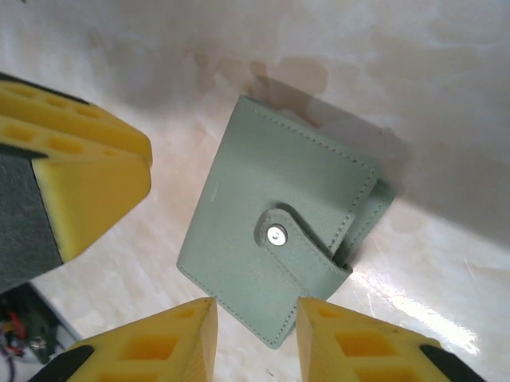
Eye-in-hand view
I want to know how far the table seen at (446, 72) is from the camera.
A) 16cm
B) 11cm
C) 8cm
B) 11cm
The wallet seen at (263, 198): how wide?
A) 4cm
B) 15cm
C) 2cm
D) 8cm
D) 8cm
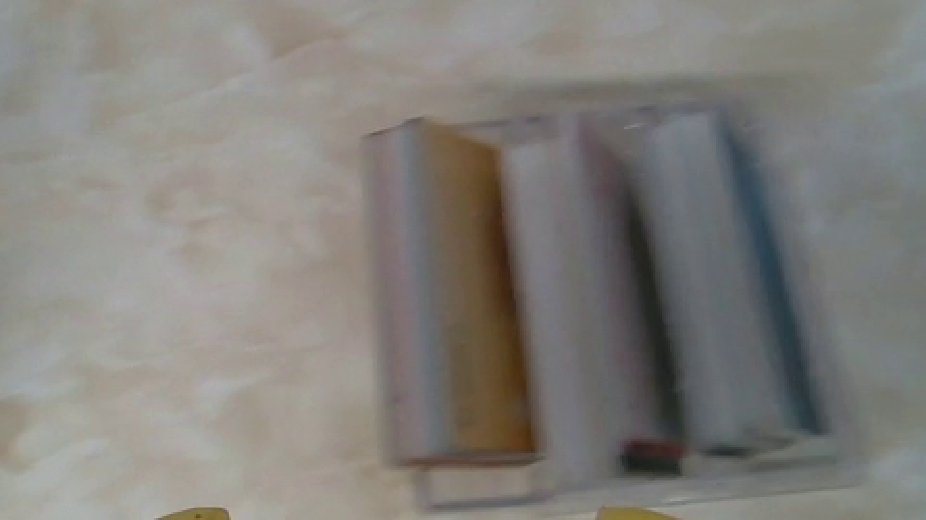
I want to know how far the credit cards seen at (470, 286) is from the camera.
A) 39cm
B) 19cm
B) 19cm
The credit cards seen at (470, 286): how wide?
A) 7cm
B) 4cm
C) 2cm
B) 4cm
